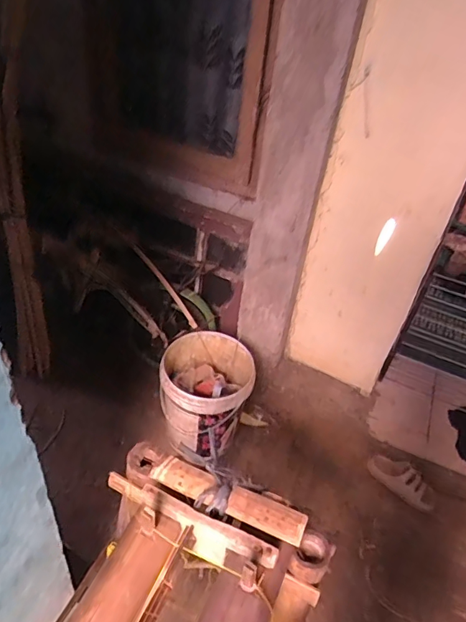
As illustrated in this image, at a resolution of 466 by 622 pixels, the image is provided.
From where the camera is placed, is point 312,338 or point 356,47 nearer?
point 356,47

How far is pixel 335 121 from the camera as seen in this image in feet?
4.240

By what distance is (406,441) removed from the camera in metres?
1.876

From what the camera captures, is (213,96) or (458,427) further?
(458,427)

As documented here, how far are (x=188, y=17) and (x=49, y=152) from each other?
25.60 inches

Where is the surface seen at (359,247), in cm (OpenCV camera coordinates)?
(44.3, -22.2, 163.4)

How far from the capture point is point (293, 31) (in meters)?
1.129

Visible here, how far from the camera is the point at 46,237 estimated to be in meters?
1.775

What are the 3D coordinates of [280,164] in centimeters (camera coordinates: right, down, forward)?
(14.1, -43.0, 137.0)

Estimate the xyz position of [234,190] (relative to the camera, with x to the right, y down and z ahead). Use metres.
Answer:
(0.004, -0.414, 1.601)

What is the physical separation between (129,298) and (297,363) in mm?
767

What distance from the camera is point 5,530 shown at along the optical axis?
2.457ft

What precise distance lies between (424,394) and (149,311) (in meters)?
1.243

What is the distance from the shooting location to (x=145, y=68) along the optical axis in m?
1.684

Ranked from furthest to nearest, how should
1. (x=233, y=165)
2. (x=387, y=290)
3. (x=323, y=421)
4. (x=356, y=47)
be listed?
1. (x=323, y=421)
2. (x=387, y=290)
3. (x=233, y=165)
4. (x=356, y=47)

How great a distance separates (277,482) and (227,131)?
1.330 metres

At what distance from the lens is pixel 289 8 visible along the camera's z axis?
1.135 metres

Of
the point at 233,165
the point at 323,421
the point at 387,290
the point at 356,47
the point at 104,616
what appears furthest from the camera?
the point at 323,421

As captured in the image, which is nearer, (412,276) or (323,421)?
(412,276)

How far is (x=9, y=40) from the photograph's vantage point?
1.497 m

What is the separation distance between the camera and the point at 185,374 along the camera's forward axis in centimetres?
160.8

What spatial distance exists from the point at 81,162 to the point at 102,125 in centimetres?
15.1

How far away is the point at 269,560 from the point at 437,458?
59.85 inches
